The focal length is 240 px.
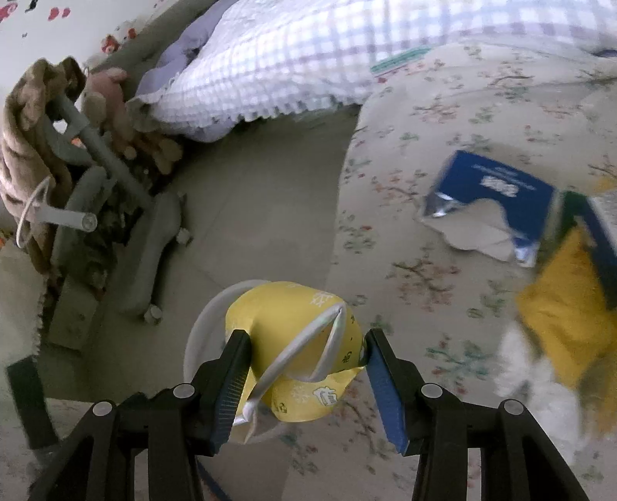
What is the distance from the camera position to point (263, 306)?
111 millimetres

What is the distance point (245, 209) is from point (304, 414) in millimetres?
851

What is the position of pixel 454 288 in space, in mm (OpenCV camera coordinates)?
(114, 25, 176)

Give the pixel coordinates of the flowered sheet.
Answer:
[405, 154]

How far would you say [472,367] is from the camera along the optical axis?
0.475 ft

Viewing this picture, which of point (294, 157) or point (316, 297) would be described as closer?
point (316, 297)

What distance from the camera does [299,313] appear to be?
10.1cm

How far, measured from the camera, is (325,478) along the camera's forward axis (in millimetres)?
158

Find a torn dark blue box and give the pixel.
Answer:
(498,193)

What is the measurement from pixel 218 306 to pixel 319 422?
0.714ft

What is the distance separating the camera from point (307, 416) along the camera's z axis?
0.107 m

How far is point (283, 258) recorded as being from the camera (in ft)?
2.341

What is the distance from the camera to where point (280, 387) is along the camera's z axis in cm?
10.7

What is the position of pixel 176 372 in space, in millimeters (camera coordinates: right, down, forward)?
(-426, 389, 726)

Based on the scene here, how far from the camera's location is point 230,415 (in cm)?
7.8

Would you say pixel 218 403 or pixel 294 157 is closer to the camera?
pixel 218 403

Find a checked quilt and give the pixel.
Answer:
[309, 58]

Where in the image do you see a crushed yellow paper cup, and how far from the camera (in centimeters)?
(297, 320), 9.9 centimeters

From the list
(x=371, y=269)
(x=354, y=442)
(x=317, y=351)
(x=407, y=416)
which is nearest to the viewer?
(x=407, y=416)

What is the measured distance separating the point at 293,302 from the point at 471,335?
13.9 centimetres

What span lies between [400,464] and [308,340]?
0.484 ft
